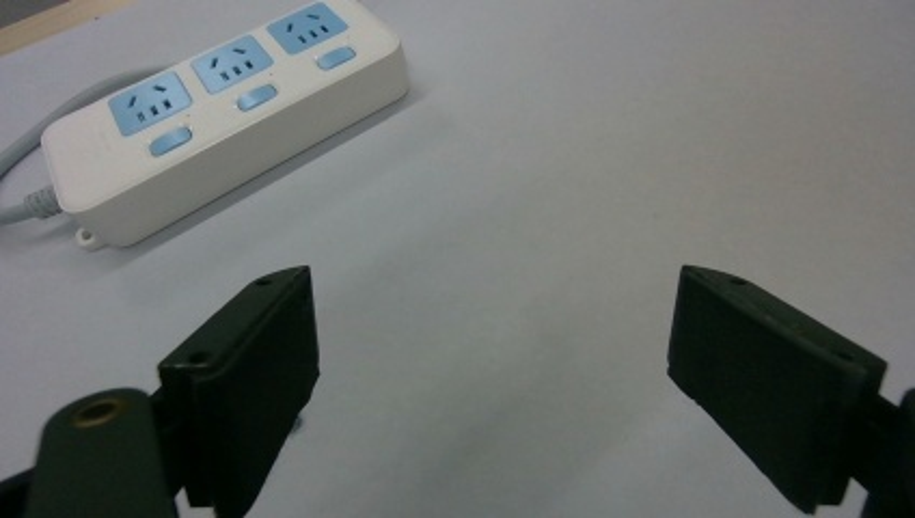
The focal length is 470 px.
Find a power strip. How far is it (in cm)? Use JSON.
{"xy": [186, 134], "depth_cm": 20.6}
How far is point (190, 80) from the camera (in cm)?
22.6
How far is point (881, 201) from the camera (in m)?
0.19
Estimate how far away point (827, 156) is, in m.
0.21
